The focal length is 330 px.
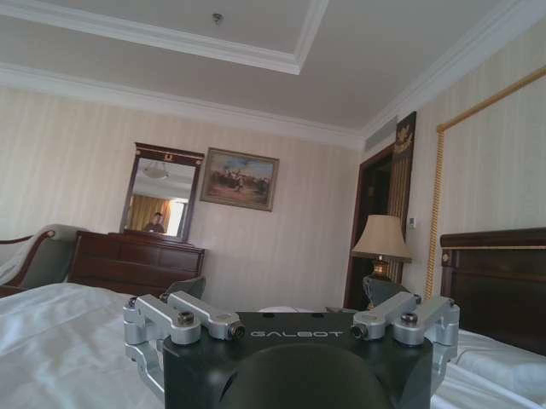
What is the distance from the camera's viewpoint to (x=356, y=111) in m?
3.489

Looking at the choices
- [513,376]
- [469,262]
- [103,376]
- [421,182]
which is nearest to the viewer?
[103,376]

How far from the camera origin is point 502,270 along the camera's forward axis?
161.7cm

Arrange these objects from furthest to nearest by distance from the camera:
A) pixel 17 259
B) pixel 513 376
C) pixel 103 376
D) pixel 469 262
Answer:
pixel 17 259 > pixel 469 262 > pixel 513 376 > pixel 103 376

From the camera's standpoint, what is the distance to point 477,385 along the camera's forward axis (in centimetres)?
77.3

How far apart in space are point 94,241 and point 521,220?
10.465 feet

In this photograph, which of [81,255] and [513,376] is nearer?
[513,376]

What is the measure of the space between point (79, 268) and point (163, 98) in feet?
6.572

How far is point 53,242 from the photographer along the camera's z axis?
111.79 inches

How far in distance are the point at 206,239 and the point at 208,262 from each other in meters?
0.249

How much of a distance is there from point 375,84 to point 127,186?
2.704m

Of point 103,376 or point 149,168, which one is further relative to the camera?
point 149,168

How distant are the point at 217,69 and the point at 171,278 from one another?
1.981 metres

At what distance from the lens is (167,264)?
311.1cm

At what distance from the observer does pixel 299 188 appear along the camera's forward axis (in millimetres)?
3849

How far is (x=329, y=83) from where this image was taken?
305.0cm

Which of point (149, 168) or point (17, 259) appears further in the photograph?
point (149, 168)

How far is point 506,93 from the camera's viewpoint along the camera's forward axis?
72.00 inches

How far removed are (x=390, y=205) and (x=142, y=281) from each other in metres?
2.353

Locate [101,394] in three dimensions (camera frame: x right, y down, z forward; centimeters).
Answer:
(-30.9, 34.9, 61.3)

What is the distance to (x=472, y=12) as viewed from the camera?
2.019 m

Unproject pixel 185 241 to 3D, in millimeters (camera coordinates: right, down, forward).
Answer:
(-892, 371, 3569)

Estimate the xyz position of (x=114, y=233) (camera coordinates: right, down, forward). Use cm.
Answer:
(-153.5, 27.0, 331.0)
